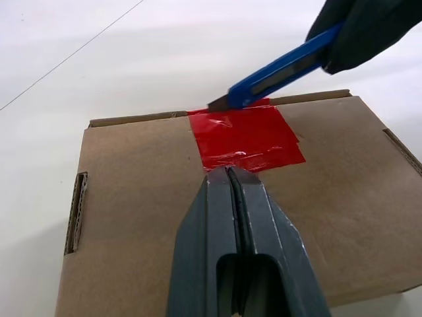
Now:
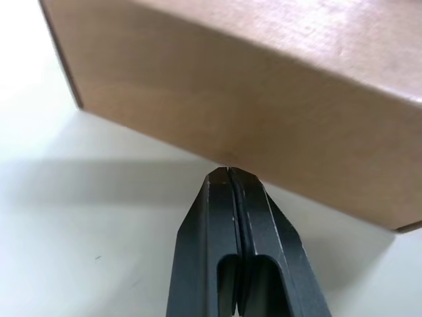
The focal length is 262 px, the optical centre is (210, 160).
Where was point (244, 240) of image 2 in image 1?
on the gripper
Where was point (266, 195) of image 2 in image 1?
on the gripper
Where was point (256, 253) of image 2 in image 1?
on the gripper
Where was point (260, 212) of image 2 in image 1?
on the gripper
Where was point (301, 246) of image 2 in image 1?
on the gripper
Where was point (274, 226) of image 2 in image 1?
on the gripper
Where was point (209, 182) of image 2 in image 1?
on the gripper
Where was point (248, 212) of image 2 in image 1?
on the gripper
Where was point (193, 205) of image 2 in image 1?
on the gripper
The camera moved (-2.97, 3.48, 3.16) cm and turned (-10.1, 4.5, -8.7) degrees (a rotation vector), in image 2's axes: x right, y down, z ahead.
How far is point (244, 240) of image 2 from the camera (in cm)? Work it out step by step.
Same point in image 1: it moves with the camera, so can't triangulate
Depth by eye ≈ 6.0 cm
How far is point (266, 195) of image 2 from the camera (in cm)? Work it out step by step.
Same point in image 1: it moves with the camera, so can't triangulate
Depth by eye ≈ 7.2 cm
